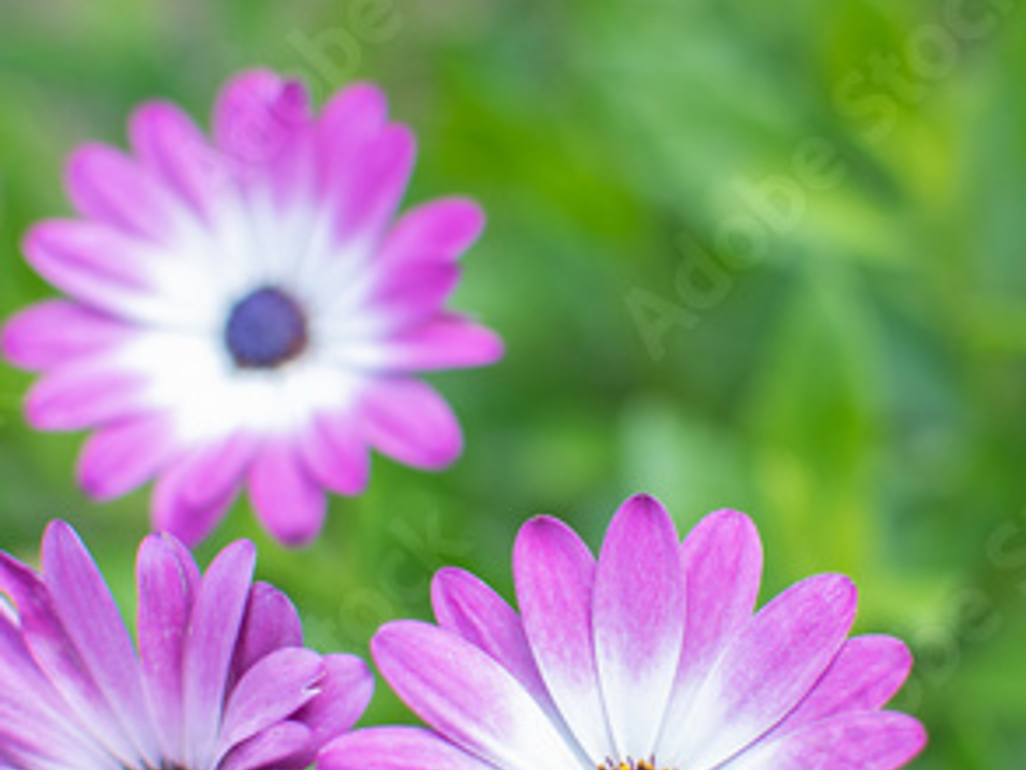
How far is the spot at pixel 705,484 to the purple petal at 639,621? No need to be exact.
Approximately 14cm.

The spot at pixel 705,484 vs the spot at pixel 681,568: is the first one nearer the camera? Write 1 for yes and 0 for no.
0

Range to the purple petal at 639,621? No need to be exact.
Approximately 28cm.

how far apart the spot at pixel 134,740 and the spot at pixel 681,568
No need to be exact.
Approximately 6cm.

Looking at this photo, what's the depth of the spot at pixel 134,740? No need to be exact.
Approximately 29cm.

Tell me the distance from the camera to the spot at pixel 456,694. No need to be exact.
Approximately 27cm.

